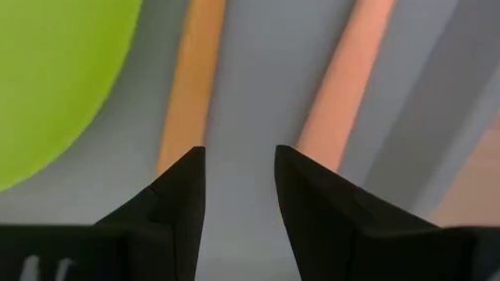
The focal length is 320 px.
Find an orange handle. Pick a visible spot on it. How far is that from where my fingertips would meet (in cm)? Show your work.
Where the fingertips would meet: at (238, 158), depth ≈ 10.9 cm
Orange handle: at (324, 137), depth ≈ 13.7 cm
Forward = object depth − fingertip depth = 13.7 − 10.9 = 2.8 cm
Right of the fingertips ≈ 3.9 cm
Down from the fingertips ≈ -0.4 cm
Distance = √(forward² + right² + down²) = √(2.8² + 3.9² + (-0.4)²) = 4.8 cm
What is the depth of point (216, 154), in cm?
15.5
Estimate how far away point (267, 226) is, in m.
0.170
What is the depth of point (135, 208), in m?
0.065
